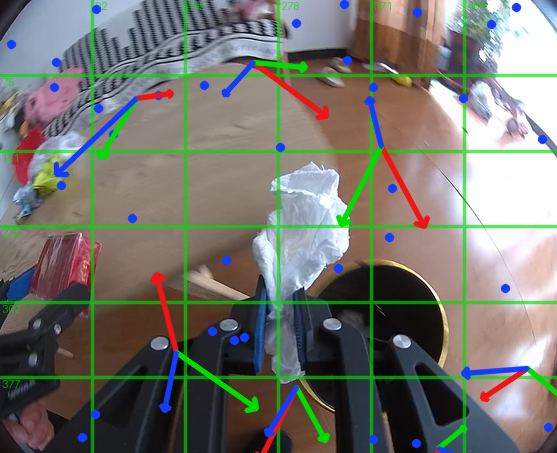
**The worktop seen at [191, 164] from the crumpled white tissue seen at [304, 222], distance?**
153 mm

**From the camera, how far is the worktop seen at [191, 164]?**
210 mm

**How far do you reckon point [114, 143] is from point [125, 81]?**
820 mm

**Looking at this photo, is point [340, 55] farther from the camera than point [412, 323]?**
yes

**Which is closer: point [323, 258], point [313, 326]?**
point [313, 326]

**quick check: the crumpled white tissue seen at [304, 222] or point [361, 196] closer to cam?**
the crumpled white tissue seen at [304, 222]

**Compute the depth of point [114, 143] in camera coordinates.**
287 mm

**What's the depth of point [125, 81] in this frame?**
706 mm

